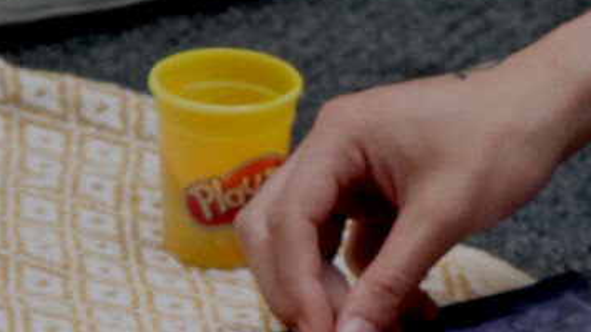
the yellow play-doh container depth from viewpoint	1.21 m
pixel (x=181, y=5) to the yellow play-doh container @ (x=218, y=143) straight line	0.33 m
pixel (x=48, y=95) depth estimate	1.35 m
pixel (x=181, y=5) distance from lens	1.53 m
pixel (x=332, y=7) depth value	1.55 m
